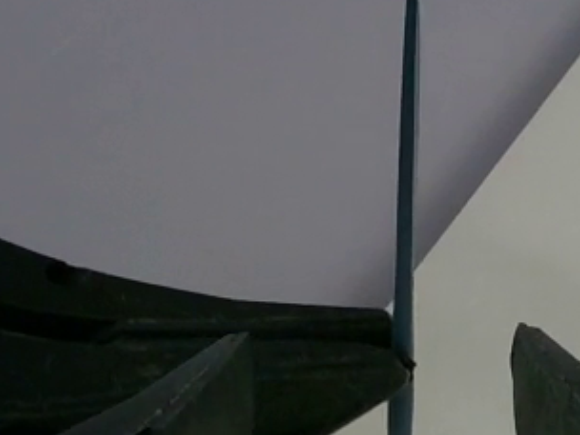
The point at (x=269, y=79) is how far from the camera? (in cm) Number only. 57.3
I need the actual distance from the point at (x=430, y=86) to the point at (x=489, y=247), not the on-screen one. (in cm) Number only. 14.6
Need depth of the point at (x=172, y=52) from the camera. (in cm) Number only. 54.2
